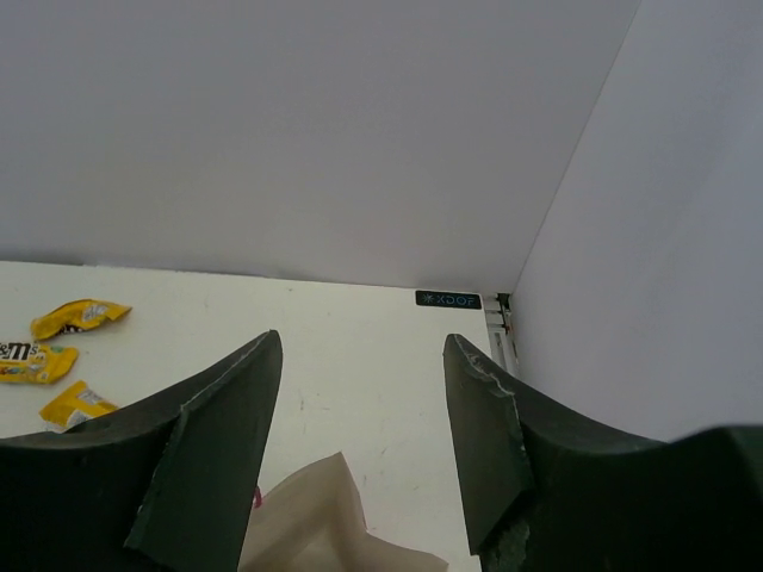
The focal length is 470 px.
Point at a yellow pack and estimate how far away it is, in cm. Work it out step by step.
Position in the image: (84, 315)
Endpoints: (77, 300), (83, 331)
Size in pixels = √((83 − 77)² + (331 − 300)²) = 32 px
Physical size ≈ 4.6 cm
Depth = focal length × physical size ÷ size in pixels = 470 × 4.6 ÷ 32 = 67.6 cm
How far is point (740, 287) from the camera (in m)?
0.334
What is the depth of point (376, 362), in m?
0.692
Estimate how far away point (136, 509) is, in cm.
6.4
